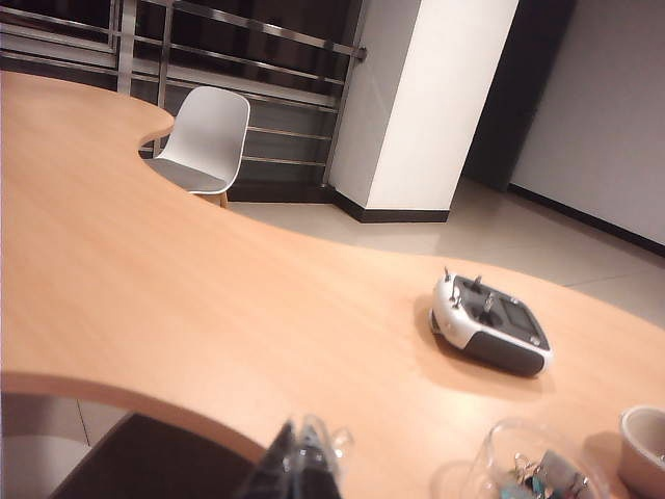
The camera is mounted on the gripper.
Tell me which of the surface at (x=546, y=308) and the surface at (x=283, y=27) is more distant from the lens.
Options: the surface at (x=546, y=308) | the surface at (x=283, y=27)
the surface at (x=283, y=27)

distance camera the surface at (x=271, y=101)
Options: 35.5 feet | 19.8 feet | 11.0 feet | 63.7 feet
11.0 feet

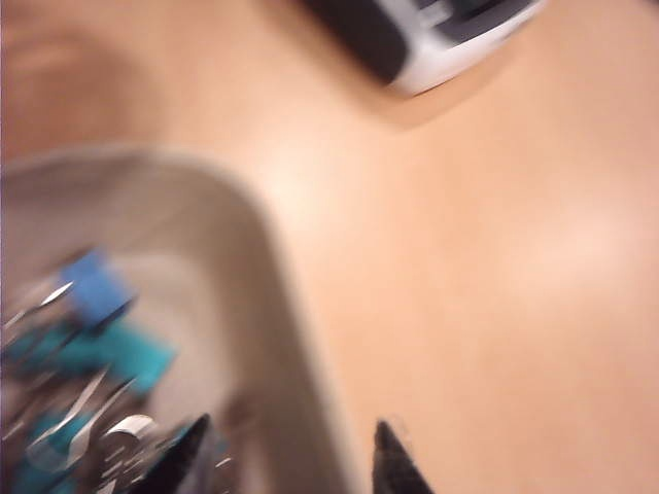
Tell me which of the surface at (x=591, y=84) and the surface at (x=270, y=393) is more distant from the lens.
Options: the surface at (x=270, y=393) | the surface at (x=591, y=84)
the surface at (x=591, y=84)

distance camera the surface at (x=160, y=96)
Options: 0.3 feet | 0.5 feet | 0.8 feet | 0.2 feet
0.8 feet

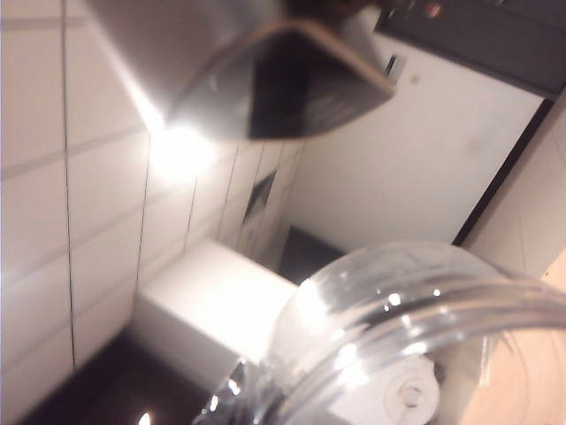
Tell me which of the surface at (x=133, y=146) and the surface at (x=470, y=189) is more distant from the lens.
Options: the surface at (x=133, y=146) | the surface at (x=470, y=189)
the surface at (x=470, y=189)

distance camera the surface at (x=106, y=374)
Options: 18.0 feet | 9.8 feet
9.8 feet

